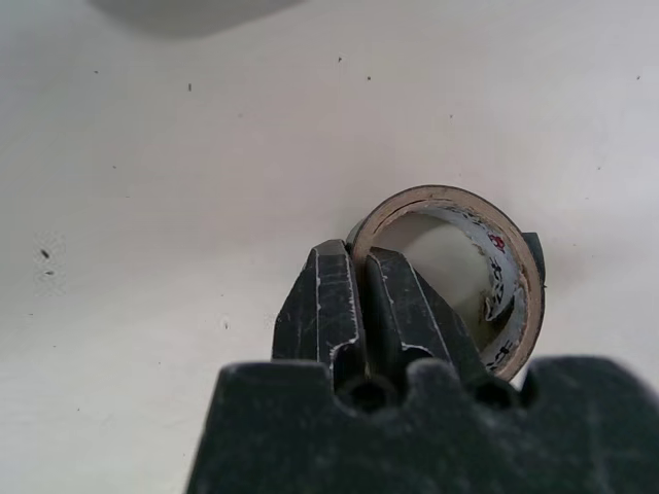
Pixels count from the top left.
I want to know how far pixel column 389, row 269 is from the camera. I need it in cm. Approx. 10.2 cm.
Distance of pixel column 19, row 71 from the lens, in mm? Approx. 114 mm.
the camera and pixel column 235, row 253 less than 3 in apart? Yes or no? No.
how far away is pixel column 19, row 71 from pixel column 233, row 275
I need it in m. Approx. 0.084 m.
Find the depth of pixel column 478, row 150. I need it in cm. Approx. 11.2 cm.
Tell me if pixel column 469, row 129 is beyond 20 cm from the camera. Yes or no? No.
